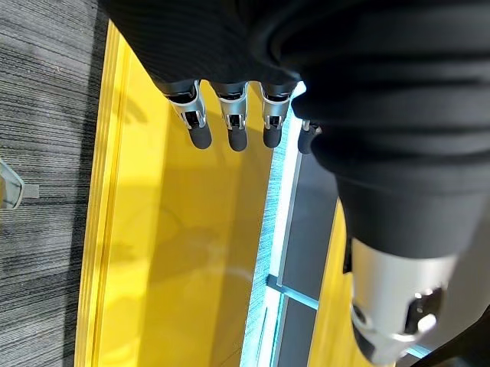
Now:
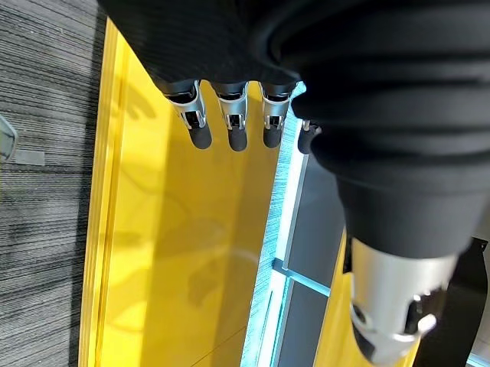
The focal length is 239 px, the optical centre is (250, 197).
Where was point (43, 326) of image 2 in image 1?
[35, 358]
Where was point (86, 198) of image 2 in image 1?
[79, 227]
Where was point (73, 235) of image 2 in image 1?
[67, 264]
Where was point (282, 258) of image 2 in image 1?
[276, 274]
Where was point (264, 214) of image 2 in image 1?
[257, 230]
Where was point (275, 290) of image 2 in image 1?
[269, 307]
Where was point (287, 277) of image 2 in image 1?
[281, 293]
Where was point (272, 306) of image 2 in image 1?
[267, 324]
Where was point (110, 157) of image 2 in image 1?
[106, 193]
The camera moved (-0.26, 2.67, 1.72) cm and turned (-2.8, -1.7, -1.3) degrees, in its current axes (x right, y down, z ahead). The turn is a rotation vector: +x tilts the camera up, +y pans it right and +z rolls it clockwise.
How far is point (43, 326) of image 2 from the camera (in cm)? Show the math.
Match in image 1: (35, 358)
Lens distortion: small
Corrected for the turn = (35, 358) rotated by (2.8, 1.7, 1.3) degrees = (50, 333)
Parallax in x = 50 - 43 = 7 px, too small to triangulate
Depth ~ 45.9 cm
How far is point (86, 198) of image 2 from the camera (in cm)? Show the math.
Match in image 1: (79, 227)
Lens distortion: small
Corrected for the turn = (79, 227) rotated by (2.8, 1.7, 1.3) degrees = (90, 211)
Parallax in y = 211 - 198 = 13 px
Pixels from centre = 211 - 197 = 14 px
Depth = (focal length * move down - pixels from centre * move ahead) / parallax = (239 * 2.67 - 14 * 1.72) / 13 = (638.13 - 24.08) / 13 = 614.05 / 13 = 47.2 cm
